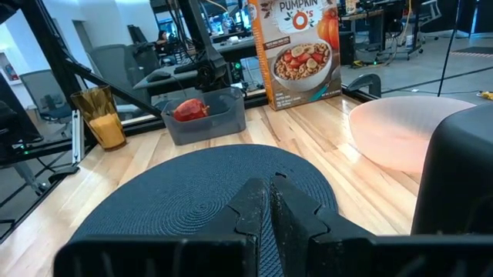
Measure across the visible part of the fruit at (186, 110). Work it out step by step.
Physical span ≈ 8.3 cm
Edge pixels: (173, 113), (206, 106)
Span in pixels = √((206 - 173)² + (113 - 106)²) = 34 px
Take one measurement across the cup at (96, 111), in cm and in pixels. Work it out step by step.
Physical span ≈ 16.3 cm
Edge pixels: (89, 88), (108, 150)
Span in pixels = √((108 - 89)² + (150 - 88)²) = 65 px
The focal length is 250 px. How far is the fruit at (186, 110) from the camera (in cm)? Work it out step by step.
Distance from the camera = focal length × physical span / span in pixels = 250 × 8.3 / 34 = 61.0 cm
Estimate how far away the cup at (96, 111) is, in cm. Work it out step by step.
Distance from the camera = focal length × physical span / span in pixels = 250 × 16.3 / 65 = 62.7 cm
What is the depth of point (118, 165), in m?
0.566
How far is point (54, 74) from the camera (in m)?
0.620
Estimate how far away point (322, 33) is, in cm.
58.9
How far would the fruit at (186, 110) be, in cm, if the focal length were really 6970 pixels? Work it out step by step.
Distance from the camera = focal length × physical span / span in pixels = 6970 × 8.3 / 34 = 1701.5 cm
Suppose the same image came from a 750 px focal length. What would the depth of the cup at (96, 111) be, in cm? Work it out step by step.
Distance from the camera = focal length × physical span / span in pixels = 750 × 16.3 / 65 = 188.1 cm
